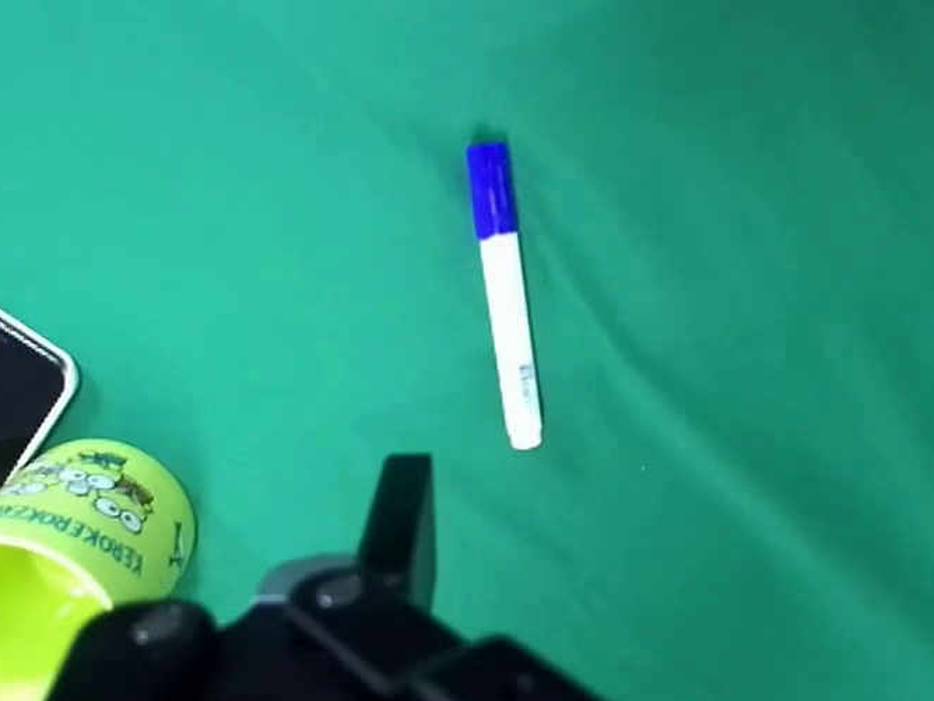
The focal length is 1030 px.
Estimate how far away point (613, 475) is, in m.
0.469
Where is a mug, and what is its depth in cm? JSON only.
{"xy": [73, 546], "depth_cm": 38.6}
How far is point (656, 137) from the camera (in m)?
0.422
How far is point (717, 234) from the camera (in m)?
0.434
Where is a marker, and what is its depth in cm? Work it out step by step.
Pixel: (490, 157)
Opposite edges: (486, 143), (523, 450)
Size in the image = √((523 - 486)² + (450 - 143)²) = 309 px
Actual size ≈ 13.4 cm
Depth = focal length · actual size / size in the image = 1030 · 13.4 / 309 = 44.7 cm
